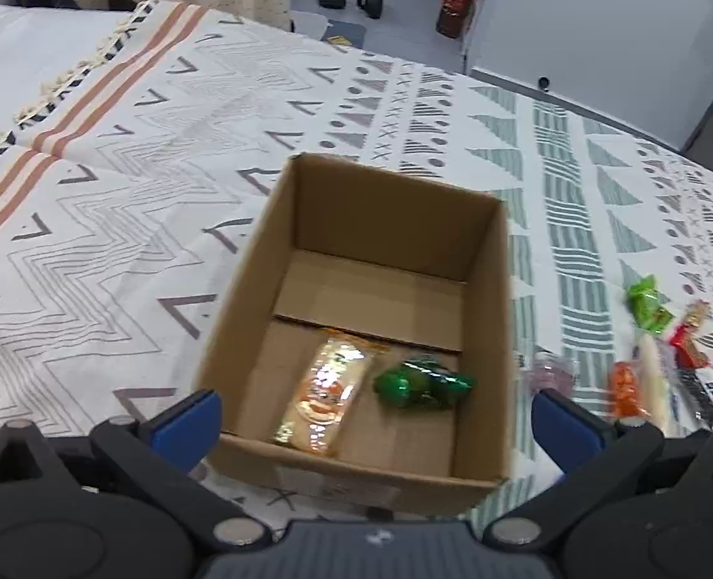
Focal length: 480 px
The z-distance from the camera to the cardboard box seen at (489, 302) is 29.5 cm.
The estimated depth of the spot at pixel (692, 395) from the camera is 34.9 cm.
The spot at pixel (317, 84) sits 58.1 cm from the camera.
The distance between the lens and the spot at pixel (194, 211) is 40.1 cm.
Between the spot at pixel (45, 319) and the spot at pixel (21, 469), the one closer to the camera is the spot at pixel (21, 469).
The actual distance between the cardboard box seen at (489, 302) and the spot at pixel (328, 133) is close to 31.7 cm.
